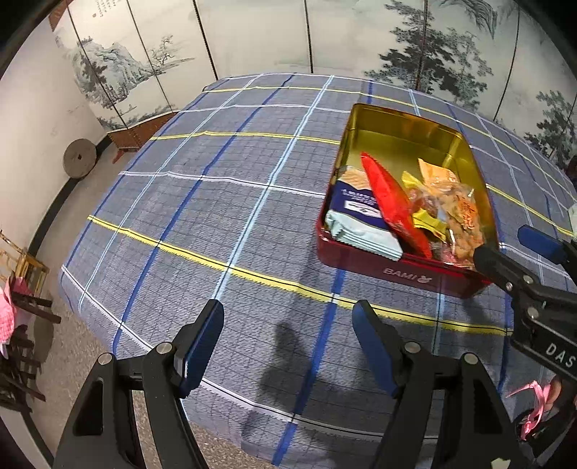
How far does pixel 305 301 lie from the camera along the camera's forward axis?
0.185 m

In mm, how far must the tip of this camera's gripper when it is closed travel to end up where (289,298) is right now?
57

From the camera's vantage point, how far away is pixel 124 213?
274 mm

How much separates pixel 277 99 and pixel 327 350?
0.448 meters

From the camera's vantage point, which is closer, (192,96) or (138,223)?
(138,223)

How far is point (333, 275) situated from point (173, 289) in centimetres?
15.9

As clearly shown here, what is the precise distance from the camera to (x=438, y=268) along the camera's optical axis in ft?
0.463

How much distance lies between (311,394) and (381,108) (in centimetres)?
34.8

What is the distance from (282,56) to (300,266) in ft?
3.489

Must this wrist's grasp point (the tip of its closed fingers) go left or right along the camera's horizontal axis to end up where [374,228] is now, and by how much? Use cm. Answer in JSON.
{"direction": "right", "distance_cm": 6.1}

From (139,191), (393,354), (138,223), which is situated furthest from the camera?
(139,191)

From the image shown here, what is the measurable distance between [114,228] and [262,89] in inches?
16.86

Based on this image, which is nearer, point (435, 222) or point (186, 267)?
point (435, 222)

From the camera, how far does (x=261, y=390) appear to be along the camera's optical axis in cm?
15.0

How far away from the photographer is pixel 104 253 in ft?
0.789

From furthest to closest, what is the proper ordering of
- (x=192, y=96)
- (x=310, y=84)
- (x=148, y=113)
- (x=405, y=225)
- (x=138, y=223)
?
1. (x=148, y=113)
2. (x=192, y=96)
3. (x=310, y=84)
4. (x=138, y=223)
5. (x=405, y=225)

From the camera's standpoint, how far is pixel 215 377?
0.520 feet

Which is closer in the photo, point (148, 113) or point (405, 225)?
point (405, 225)

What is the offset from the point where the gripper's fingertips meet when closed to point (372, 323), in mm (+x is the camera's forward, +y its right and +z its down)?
(-41, 38, 0)

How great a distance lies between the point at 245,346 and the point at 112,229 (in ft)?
0.889

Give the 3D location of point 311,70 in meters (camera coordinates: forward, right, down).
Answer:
(0.815, 0.114, -0.829)

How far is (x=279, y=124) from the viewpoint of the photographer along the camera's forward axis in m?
0.329

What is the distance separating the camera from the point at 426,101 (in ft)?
1.199

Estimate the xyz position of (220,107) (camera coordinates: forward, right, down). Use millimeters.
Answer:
(401, -146, -300)

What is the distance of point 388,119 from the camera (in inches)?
10.33

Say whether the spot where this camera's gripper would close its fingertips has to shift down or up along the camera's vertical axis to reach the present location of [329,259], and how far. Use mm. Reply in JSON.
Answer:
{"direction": "up", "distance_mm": 23}

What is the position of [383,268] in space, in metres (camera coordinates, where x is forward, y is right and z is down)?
(0.168, 0.078, 0.019)
